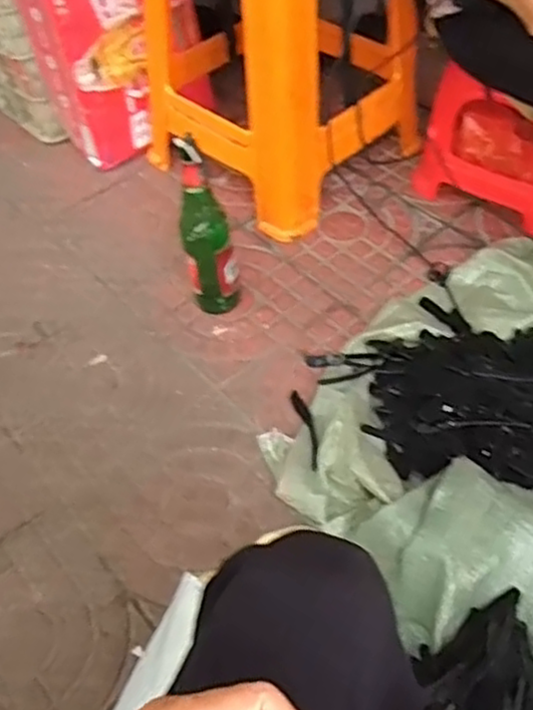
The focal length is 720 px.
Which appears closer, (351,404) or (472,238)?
(351,404)

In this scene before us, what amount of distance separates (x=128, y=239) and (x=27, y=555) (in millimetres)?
540

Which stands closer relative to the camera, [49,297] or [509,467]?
[509,467]

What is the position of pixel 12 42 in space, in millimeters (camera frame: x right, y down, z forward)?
(-449, -554, 1281)

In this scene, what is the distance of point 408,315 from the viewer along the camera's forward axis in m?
1.008

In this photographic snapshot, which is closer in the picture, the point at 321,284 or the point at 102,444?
the point at 102,444

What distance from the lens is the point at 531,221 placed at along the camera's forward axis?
1094 millimetres

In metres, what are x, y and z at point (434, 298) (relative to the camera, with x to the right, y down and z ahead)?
(0.244, -0.083, 1.047)

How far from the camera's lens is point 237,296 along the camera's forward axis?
1076 mm

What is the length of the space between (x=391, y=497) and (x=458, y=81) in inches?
24.91

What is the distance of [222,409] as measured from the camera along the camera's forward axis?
0.962 meters

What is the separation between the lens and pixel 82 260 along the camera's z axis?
3.831ft

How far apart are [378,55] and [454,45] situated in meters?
0.163

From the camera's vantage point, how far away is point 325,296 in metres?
1.093

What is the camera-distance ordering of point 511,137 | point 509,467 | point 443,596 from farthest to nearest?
point 511,137 → point 509,467 → point 443,596

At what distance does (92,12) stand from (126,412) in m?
0.633

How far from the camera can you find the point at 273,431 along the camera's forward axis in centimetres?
93.1

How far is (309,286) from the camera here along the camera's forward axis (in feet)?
3.639

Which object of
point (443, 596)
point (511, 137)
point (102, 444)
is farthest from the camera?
point (511, 137)

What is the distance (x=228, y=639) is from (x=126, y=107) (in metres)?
1.050

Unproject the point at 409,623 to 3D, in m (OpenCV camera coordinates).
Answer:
(0.152, 0.286, 0.773)

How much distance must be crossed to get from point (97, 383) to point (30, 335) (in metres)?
0.149

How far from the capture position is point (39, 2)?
1100 mm
